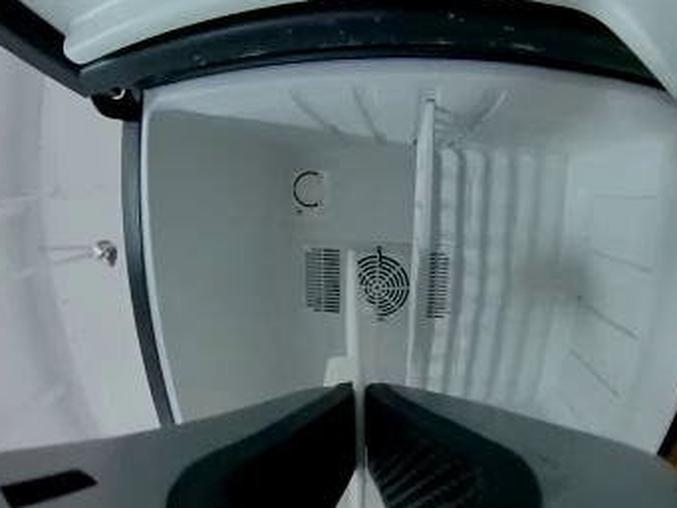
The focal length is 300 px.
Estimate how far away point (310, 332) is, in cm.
42.5
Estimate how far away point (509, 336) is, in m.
0.385
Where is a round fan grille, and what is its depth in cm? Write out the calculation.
Pixel: (378, 278)
Edge pixels: (368, 256), (400, 308)
Size in pixels = √((400 − 368)² + (308 − 256)²) = 61 px
Actual size ≈ 8.4 cm
Depth = focal length × actual size / size in pixels = 300 × 8.4 / 61 = 41.3 cm
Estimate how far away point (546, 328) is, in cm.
37.5
